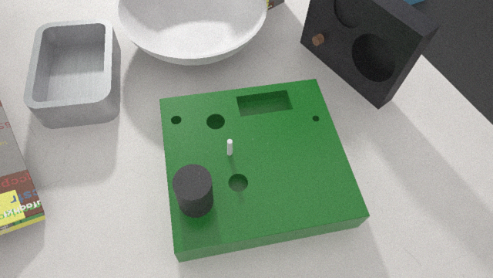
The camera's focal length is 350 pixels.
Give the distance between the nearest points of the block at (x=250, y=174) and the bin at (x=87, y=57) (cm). 4.3cm.
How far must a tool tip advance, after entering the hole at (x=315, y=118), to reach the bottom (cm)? 0.6cm.
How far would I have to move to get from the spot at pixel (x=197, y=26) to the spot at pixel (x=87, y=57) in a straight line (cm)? 12.2cm.
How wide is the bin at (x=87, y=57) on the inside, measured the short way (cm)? 5.9cm.
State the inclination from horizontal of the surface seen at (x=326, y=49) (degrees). 90°.
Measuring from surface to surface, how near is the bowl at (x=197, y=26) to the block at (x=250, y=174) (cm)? 3.2cm.
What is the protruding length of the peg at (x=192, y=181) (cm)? 3.5cm.
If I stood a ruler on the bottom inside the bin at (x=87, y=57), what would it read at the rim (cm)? 2.5cm.
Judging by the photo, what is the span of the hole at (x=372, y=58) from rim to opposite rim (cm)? 4.8cm.
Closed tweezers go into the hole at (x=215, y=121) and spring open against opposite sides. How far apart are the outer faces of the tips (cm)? 1.6cm.
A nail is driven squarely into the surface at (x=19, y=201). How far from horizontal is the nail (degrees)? 70°.
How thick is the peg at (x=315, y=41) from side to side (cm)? 1.0cm.
